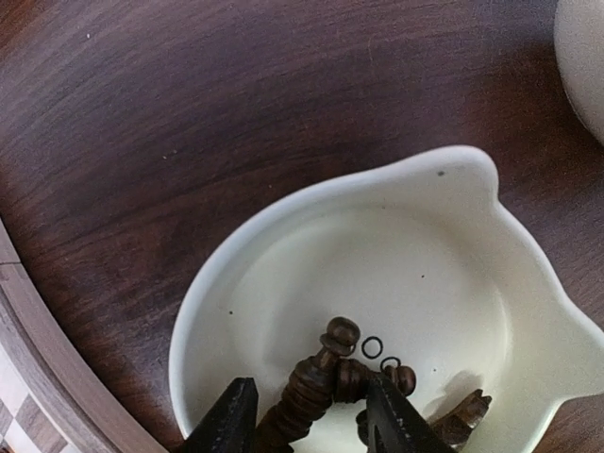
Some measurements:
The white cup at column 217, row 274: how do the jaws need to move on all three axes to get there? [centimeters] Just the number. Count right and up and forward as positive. (-2.6, 4.1, 0.8)
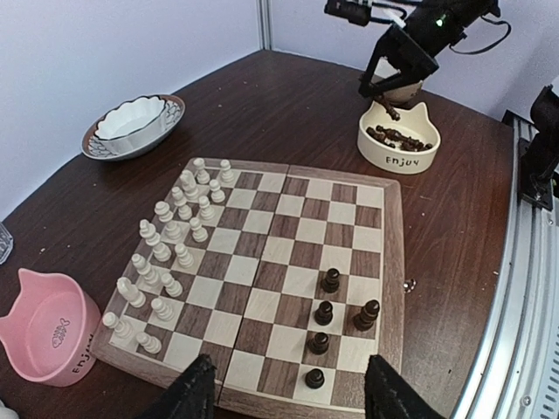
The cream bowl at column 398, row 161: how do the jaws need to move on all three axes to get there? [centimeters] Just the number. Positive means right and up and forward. (15.0, 0.0, 31.9)
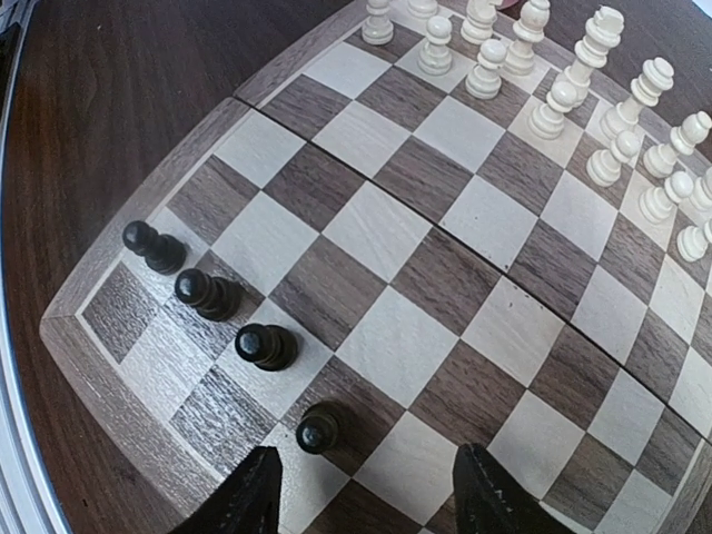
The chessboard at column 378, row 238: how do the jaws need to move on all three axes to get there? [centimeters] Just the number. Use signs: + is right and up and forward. (0.4, 4.1, 6.4)
